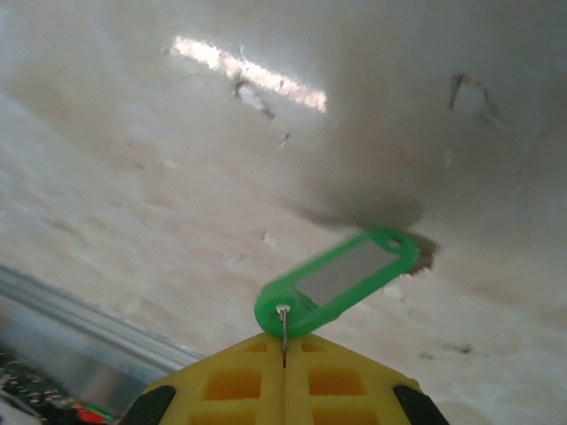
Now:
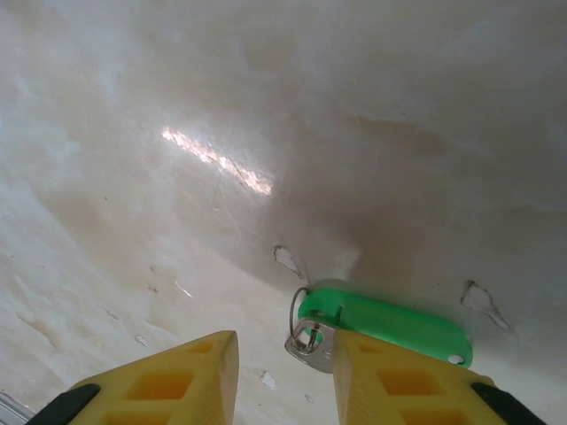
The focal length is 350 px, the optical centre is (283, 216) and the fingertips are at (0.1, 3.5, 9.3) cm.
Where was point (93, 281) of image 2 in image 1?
[86, 170]
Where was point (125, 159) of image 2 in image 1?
[58, 15]
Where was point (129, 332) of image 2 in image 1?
[135, 217]
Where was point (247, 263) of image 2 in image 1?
[213, 114]
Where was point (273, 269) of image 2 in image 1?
[241, 114]
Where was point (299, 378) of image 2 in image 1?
[296, 235]
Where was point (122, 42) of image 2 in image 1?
out of view
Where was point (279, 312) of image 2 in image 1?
[261, 163]
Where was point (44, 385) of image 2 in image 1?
[92, 278]
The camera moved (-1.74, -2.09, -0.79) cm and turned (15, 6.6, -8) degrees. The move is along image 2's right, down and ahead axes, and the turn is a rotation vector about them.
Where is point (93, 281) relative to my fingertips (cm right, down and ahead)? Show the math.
Same point in image 1: (86, 170)
Lens distortion: small
Without the rotation = (86, 170) rotated by (-15, -6.6, 8) degrees = (34, 230)
Disparity in x = 34 - 93 = -59 px
Pixels from centre = 34 - 283 = -249 px
Depth = (focal length · move right - pixels from centre · move ahead) / disparity = (350 · (-1.74) - (-249) · (-0.79)) / (-59) = (-609 - 196.71) / (-59) = -805.71 / (-59) = 13.7 cm
Right of the camera = (x - centre x) · depth / focal length = (93 - 283) · 13.7 / 350 = -7.4 cm
Down from the camera = (y - centre y) · depth / focal length = (281 - 216) · 13.7 / 350 = 2.5 cm
Offset = (right, down, depth) - fingertips = (-7.4, 2.5, 13.7) - (0.1, 3.5, 9.3) = (-7.5, -1.0, 4.4) cm
Between the fingers? no
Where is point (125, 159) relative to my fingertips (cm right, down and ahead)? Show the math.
Same point in image 1: (58, 15)
Lens distortion: small
Without the rotation = (58, 15) rotated by (-15, -6.6, 8) degrees = (52, 84)
Disparity in y = 84 - 159 = -75 px
Pixels from centre = 84 - 216 = -132 px
Depth = (focal length · move down - pixels from centre · move ahead) / disparity = (350 · (-2.09) - (-132) · (-0.79)) / (-75) = (-731.5 - 104.28) / (-75) = -835.78 / (-75) = 11.1 cm
Right of the camera = (x - centre x) · depth / focal length = (125 - 283) · 11.1 / 350 = -5.0 cm
Down from the camera = (y - centre y) · depth / focal length = (159 - 216) · 11.1 / 350 = -1.8 cm
Offset = (right, down, depth) - fingertips = (-5.0, -1.8, 11.1) - (0.1, 3.5, 9.3) = (-5.1, -5.3, 1.8) cm
Between the fingers? no
